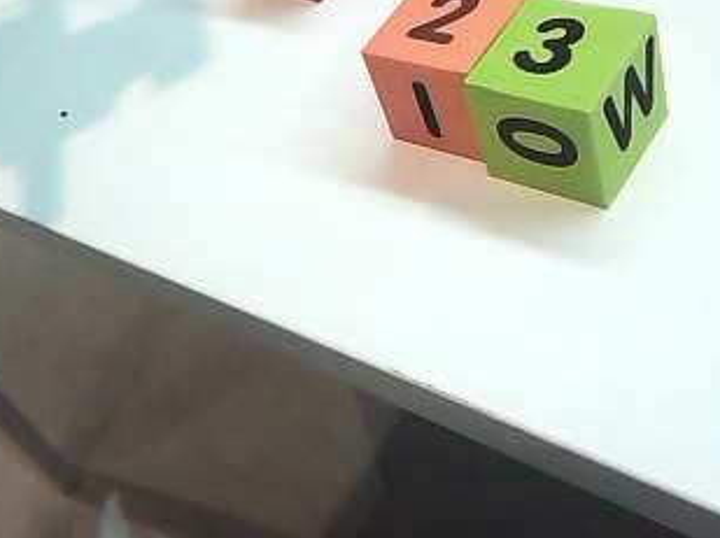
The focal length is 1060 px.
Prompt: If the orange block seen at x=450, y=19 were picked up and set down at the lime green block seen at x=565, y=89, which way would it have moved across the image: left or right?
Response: right

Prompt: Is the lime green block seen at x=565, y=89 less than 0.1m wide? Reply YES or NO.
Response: YES

